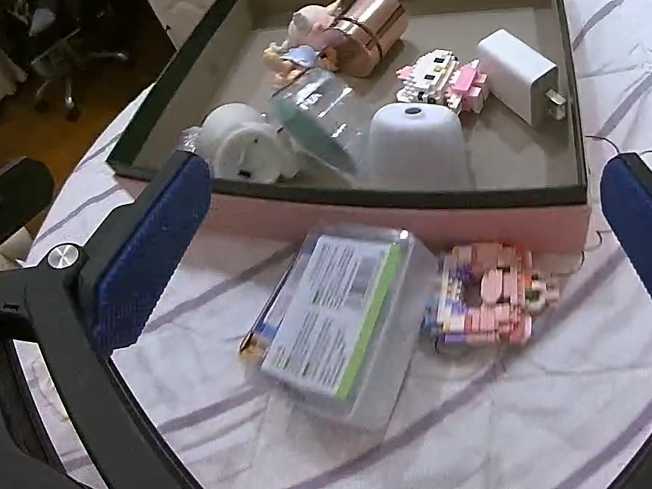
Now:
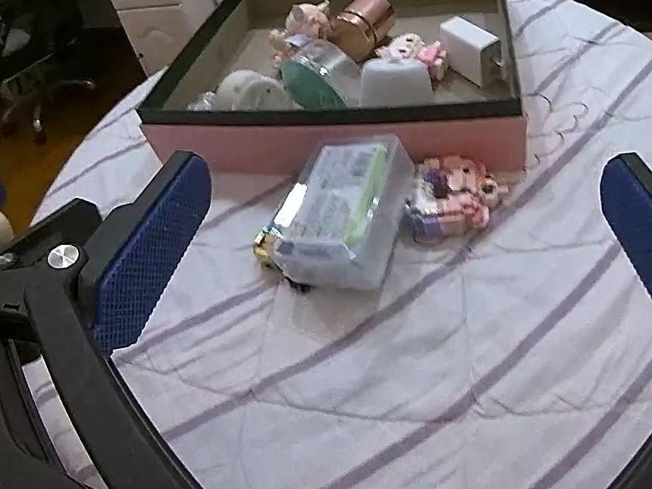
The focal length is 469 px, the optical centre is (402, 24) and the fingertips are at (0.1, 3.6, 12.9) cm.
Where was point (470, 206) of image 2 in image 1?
[508, 322]
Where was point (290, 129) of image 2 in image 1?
[279, 203]
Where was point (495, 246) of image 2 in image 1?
[536, 366]
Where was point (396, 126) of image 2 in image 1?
[414, 214]
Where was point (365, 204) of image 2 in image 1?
[366, 337]
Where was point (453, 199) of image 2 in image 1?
[487, 312]
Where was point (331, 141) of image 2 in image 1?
[329, 228]
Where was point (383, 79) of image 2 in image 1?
[398, 142]
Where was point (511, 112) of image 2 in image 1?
[569, 200]
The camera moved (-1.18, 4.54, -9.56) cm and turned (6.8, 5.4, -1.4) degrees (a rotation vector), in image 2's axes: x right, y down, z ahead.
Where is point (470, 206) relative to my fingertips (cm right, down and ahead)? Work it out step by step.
In image 1: (508, 322)
Lens distortion: too large to triangulate
Estimated depth ≈ 25.2 cm
Right of the camera ≈ 3.9 cm
Down from the camera ≈ 10.4 cm
Offset = (right, down, depth) - fingertips = (3.9, 10.4, 25.2) - (0.1, 3.6, 12.9) = (3.8, 6.8, 12.3) cm
Between the fingers? no
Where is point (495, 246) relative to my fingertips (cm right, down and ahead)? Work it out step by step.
In image 1: (536, 366)
Lens distortion: too large to triangulate
Estimated depth ≈ 24.3 cm
Right of the camera ≈ 5.3 cm
Down from the camera ≈ 12.7 cm
Offset = (right, down, depth) - fingertips = (5.3, 12.7, 24.3) - (0.1, 3.6, 12.9) = (5.2, 9.1, 11.4) cm
Between the fingers? no
